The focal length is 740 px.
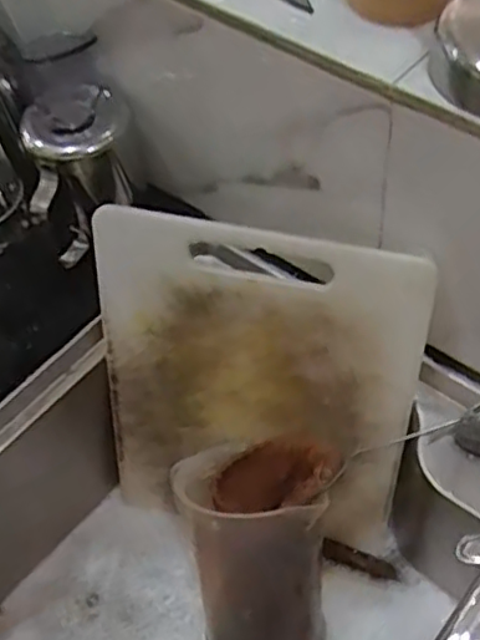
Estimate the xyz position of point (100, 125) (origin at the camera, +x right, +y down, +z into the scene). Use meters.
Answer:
(-0.111, -0.154, 0.631)

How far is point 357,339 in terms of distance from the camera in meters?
0.557

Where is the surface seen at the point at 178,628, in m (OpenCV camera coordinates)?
(-0.055, 0.269, 0.631)

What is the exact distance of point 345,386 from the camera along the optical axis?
22.77 inches

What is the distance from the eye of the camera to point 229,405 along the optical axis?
24.16 inches

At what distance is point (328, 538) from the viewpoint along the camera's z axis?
0.645 meters

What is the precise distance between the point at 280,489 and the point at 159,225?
0.228 metres

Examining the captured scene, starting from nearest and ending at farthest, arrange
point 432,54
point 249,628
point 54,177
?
point 432,54
point 249,628
point 54,177

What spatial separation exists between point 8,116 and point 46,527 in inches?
15.05

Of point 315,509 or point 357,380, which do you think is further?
point 357,380

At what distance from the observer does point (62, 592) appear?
2.174 feet

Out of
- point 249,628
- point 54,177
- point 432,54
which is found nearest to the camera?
point 432,54

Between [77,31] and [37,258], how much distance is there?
195 mm

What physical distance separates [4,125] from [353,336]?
1.310ft

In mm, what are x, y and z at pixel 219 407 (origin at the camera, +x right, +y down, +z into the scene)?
(-17, 73, 617)

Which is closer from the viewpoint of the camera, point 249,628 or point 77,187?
point 249,628

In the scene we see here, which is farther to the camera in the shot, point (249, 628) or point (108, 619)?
point (108, 619)

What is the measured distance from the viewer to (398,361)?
556 mm

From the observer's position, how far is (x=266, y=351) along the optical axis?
0.580 meters

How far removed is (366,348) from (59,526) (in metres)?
0.364

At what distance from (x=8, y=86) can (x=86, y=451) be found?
0.325 m

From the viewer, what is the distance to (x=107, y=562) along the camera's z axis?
2.226 feet

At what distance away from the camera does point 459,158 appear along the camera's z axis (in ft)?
1.630
